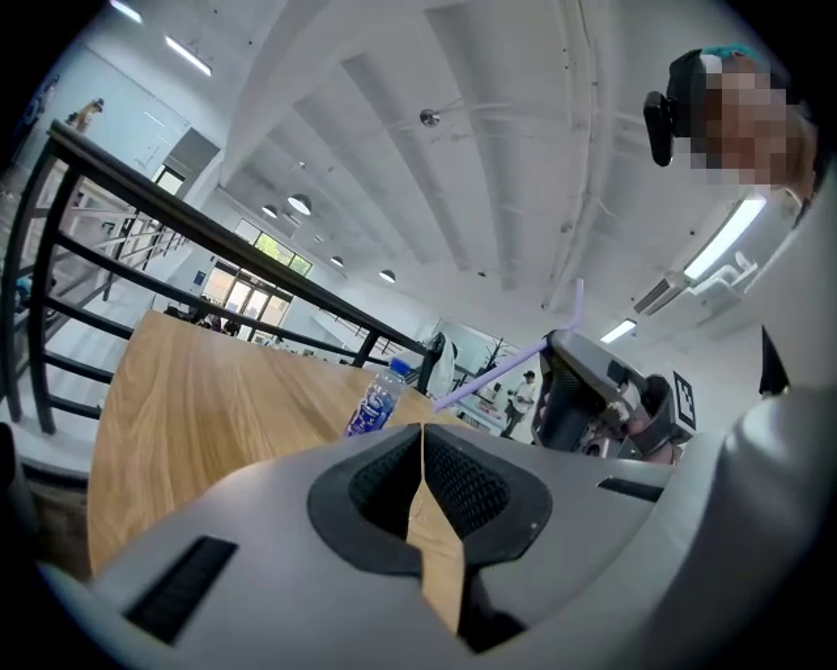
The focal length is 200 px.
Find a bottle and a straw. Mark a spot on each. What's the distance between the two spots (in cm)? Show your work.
Bottle: at (375, 408), depth ≈ 35.4 cm
Straw: at (539, 346), depth ≈ 18.0 cm
Offset in the image plane ≈ 24.1 cm
Depth offset = 35.4 - 18.0 = 17.4 cm
Total distance = √(offset in the image plane² + depth offset²) = √(24.1² + 17.4²) = 29.7 cm
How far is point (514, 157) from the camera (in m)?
2.048
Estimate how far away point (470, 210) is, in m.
3.572
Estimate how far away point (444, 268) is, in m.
6.162
